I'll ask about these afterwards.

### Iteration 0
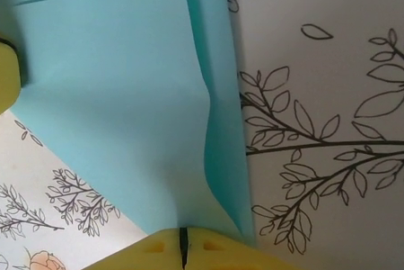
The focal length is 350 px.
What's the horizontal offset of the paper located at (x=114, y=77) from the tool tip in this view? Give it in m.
left: 0.017 m


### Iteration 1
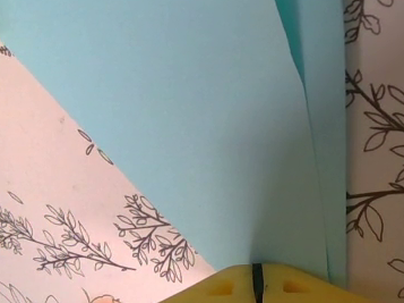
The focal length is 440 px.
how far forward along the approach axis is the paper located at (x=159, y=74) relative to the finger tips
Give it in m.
0.012 m


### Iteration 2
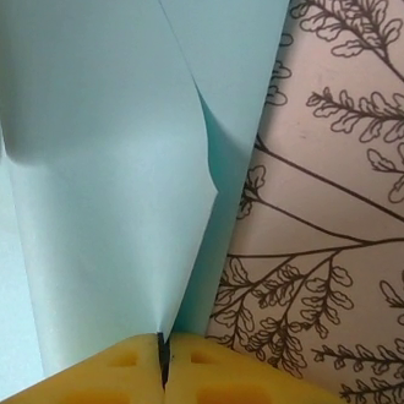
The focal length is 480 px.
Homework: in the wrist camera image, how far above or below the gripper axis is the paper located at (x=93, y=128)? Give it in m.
up: 0.041 m


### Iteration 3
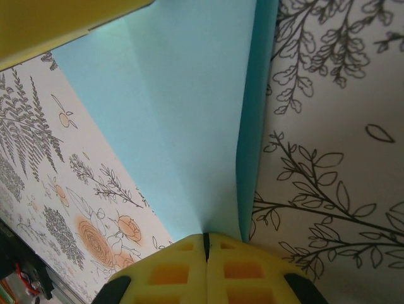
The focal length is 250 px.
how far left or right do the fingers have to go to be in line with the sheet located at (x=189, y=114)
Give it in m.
left: 0.005 m

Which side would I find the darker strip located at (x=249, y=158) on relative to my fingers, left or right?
right

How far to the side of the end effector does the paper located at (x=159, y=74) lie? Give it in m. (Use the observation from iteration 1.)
left: 0.019 m


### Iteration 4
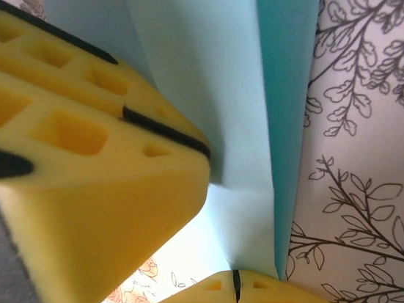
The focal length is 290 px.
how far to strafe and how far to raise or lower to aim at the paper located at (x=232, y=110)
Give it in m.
left: 0.002 m and up: 0.058 m

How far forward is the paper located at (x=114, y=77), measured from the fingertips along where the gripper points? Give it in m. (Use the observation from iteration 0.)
0.011 m

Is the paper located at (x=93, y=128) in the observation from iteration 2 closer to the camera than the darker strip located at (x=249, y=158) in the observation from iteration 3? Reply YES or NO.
NO

